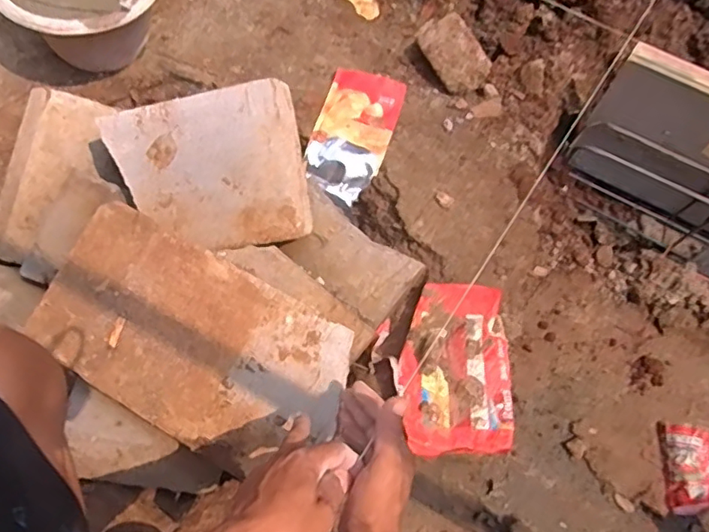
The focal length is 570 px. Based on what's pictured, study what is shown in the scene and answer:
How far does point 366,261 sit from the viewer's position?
759 millimetres

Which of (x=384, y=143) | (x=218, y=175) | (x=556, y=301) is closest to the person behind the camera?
(x=218, y=175)

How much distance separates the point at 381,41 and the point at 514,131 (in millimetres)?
258

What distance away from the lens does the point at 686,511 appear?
2.185 feet

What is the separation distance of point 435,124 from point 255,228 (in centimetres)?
34.7

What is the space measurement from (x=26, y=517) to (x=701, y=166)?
0.945m

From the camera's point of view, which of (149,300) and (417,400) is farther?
(417,400)

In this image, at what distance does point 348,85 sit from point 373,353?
41.8cm

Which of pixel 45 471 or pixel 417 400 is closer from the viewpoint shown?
pixel 45 471

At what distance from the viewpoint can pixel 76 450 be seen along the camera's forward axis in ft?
2.056

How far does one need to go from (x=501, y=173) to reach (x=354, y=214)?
224 millimetres

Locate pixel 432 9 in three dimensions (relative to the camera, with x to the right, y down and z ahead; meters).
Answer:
(0.125, -0.413, 0.935)

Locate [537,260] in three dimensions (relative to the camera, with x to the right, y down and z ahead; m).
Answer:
(0.252, -0.008, 0.818)

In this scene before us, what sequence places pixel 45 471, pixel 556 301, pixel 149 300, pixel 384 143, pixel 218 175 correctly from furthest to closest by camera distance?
pixel 384 143 > pixel 556 301 > pixel 218 175 > pixel 149 300 > pixel 45 471

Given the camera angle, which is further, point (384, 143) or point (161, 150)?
point (384, 143)

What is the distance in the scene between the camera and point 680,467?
2.261 feet

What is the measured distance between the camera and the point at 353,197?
0.863m

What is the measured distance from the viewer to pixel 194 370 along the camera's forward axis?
0.629 m

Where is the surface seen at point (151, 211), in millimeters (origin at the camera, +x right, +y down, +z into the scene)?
(-266, -71, 733)

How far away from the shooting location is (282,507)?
1.383ft

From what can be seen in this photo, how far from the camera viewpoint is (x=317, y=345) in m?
0.631

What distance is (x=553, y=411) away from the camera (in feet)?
2.406

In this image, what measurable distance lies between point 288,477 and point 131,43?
76.1 centimetres
